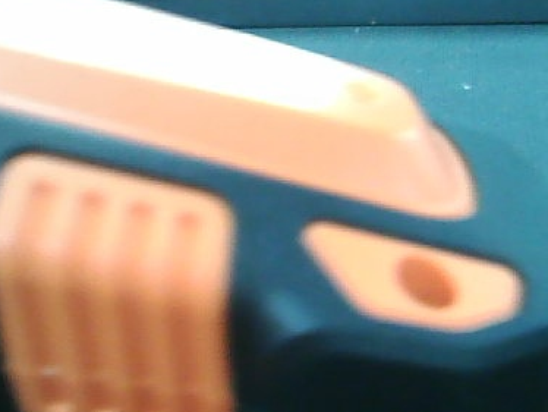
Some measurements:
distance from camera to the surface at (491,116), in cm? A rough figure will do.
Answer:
52
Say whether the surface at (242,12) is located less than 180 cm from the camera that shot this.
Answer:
Yes.
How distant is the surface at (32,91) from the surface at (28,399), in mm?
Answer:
28
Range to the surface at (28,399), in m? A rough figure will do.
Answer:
0.07
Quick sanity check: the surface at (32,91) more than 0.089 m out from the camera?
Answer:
No.
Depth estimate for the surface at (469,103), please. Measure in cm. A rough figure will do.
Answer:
54
